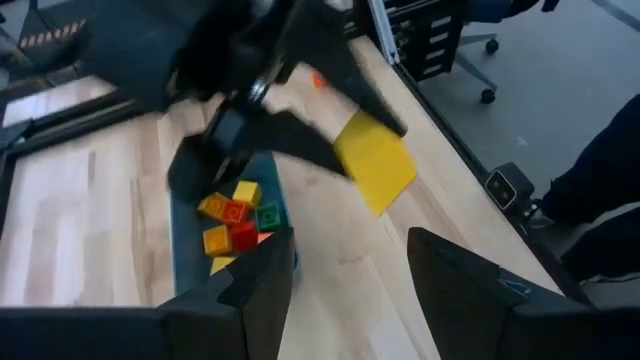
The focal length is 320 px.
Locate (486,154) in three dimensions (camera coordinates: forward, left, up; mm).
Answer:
(1430, -725, 128)

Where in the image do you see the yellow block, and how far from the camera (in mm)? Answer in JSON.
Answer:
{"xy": [375, 160], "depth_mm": 159}

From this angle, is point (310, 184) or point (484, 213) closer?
point (484, 213)

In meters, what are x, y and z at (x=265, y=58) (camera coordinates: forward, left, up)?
(0.163, 0.029, 0.063)

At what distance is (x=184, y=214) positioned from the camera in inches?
17.35

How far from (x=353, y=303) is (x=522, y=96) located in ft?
5.21

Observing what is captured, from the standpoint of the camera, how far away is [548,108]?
1.50 metres

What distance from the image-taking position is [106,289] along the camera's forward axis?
45.4cm

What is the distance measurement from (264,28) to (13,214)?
0.64 metres

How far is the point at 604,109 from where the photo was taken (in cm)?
146.4

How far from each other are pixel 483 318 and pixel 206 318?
0.172ft

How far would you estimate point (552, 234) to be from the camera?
1175 millimetres

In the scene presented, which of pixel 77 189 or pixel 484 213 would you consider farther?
pixel 77 189

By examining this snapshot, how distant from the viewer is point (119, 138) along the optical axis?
1.981 ft

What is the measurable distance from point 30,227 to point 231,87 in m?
0.57

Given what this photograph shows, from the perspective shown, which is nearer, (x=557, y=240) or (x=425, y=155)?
(x=425, y=155)

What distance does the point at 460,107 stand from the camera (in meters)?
1.57

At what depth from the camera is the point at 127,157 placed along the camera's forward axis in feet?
1.90
